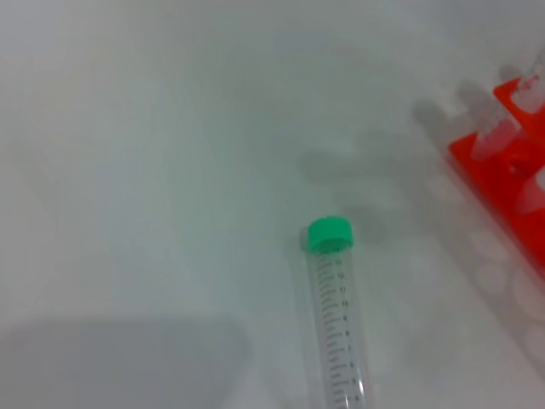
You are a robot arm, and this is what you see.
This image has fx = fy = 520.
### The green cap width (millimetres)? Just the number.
20

